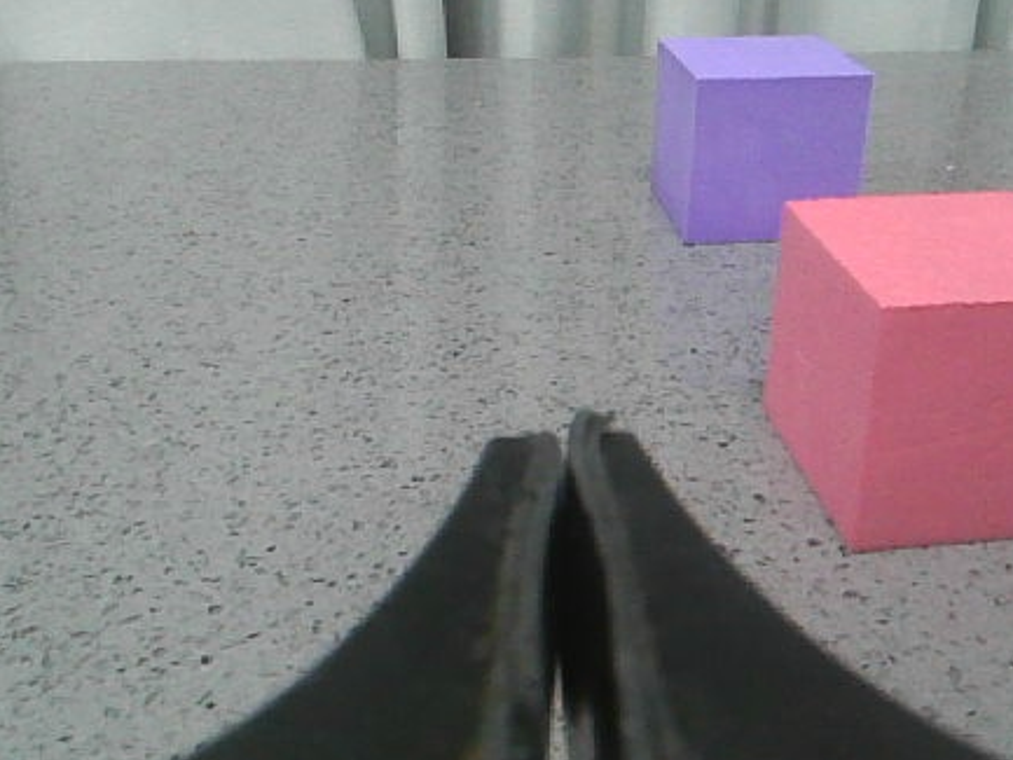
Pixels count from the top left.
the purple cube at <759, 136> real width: 7.7 cm
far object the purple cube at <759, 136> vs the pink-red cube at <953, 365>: the purple cube
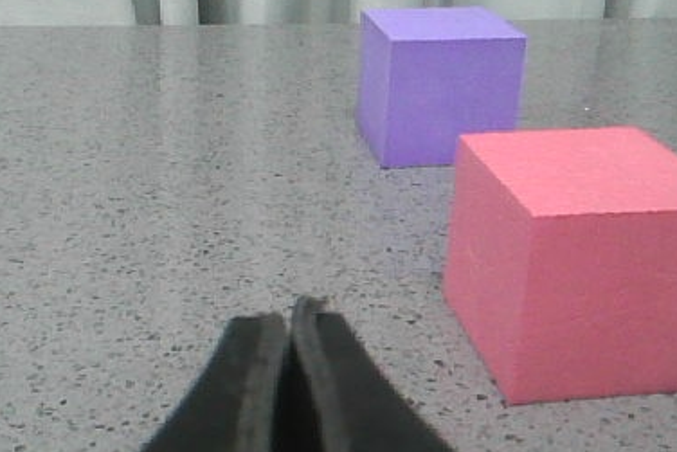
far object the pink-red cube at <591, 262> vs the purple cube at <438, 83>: the purple cube
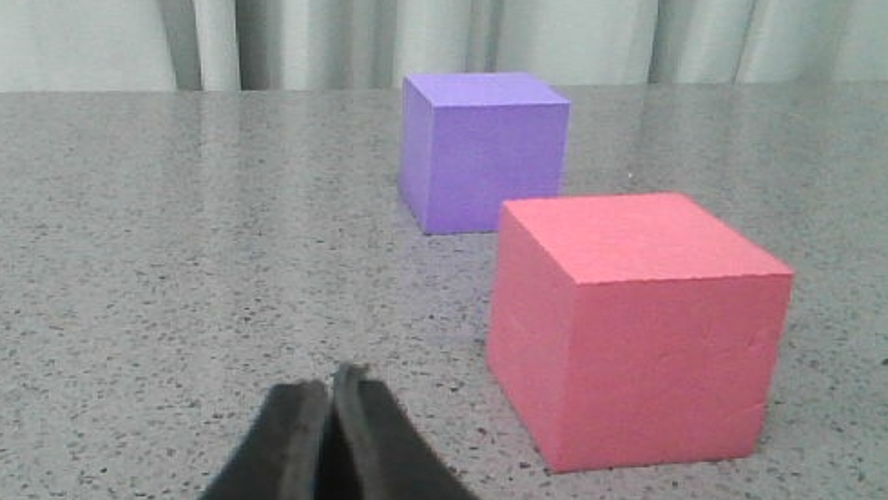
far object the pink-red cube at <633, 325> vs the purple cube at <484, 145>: the purple cube
